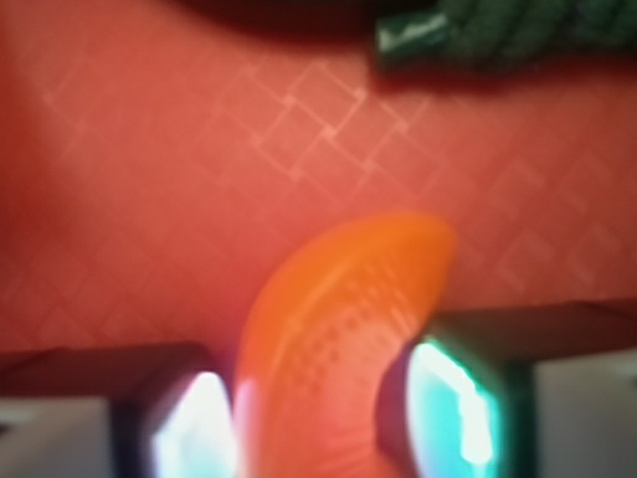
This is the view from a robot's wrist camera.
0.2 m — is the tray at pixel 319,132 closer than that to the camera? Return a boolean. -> true
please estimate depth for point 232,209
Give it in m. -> Point 232,209 is at a depth of 0.065 m.
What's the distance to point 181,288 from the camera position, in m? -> Seen from the camera, point 181,288 lies at a depth of 0.065 m.
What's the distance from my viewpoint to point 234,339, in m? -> The camera is separated from point 234,339 by 0.064 m.
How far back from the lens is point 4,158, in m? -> From the viewpoint of this photo, point 4,158 is 0.066 m away.
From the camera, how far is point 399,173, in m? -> The distance from the camera to point 399,173 is 0.064 m.
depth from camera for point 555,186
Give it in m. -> Measured from the camera, point 555,186 is 0.063 m away.
